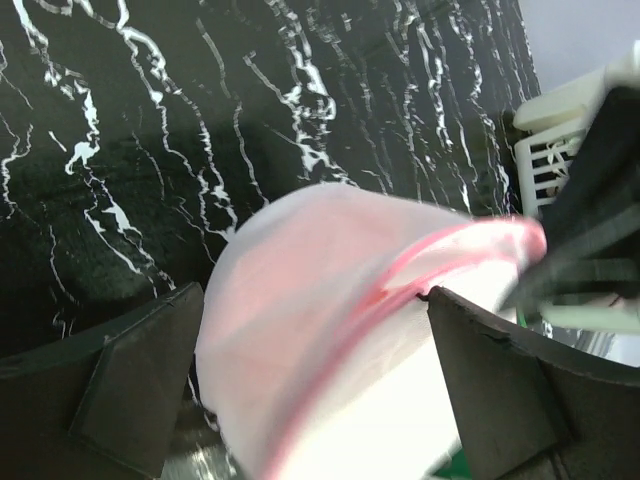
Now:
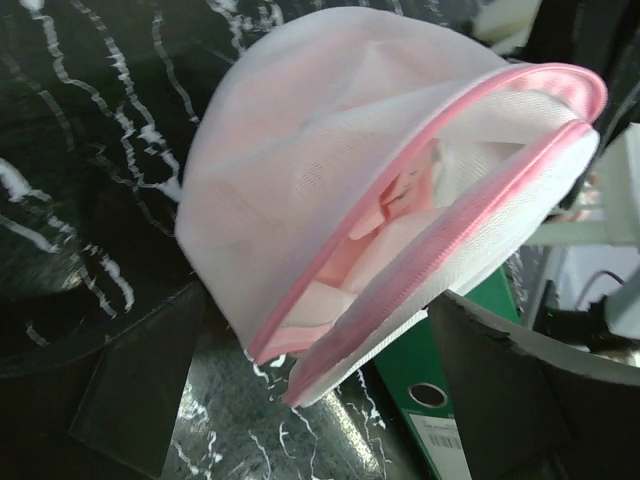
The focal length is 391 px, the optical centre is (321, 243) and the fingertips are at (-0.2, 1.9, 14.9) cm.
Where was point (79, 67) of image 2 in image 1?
[178, 141]
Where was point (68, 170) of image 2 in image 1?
[158, 214]
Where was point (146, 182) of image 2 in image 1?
[211, 229]
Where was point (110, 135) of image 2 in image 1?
[191, 191]
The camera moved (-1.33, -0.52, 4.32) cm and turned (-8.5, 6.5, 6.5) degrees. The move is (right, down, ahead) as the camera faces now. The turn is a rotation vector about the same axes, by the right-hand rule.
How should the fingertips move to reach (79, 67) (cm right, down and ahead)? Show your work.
Match in image 1: (178, 141)
Lens distortion: small, but there's too little parallax to triangulate reliably
Depth ≈ 17.8 cm
Right of the camera ≈ -11.2 cm
Down from the camera ≈ -8.1 cm
From the fingertips = (right, down, depth) − fingertips = (-11.2, -8.1, 17.8) − (-0.2, 1.9, 14.9) = (-11.0, -10.0, 2.9) cm
Would closing now pinch that exact spot? no
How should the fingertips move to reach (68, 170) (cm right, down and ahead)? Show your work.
Match in image 1: (158, 214)
Lens distortion: small, but there's too little parallax to triangulate reliably
Depth ≈ 17.2 cm
Right of the camera ≈ -11.3 cm
Down from the camera ≈ -3.3 cm
From the fingertips = (right, down, depth) − fingertips = (-11.3, -3.3, 17.2) − (-0.2, 1.9, 14.9) = (-11.1, -5.2, 2.3) cm
Would closing now pinch that exact spot? no
